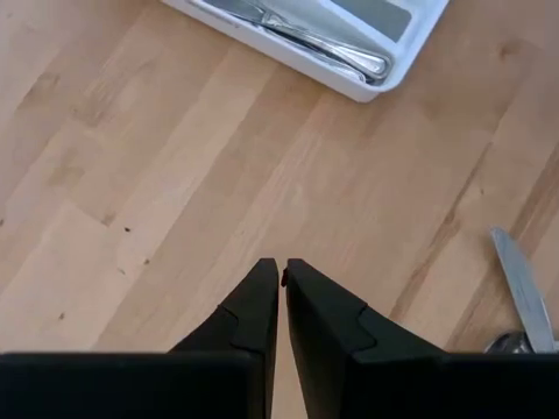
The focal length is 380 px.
As far as I can tell, the spot at x=441, y=335 is 12 inches from the camera.
From the viewpoint of this photo, the spot at x=64, y=169 is 13 inches away.
In this image, the depth of the spot at x=57, y=256 is roughly 12 inches.
A string stretched from the spot at x=472, y=87 to the spot at x=441, y=335 would measure 8 inches.
From the viewpoint of this photo, the spot at x=148, y=247 is 12 inches away.
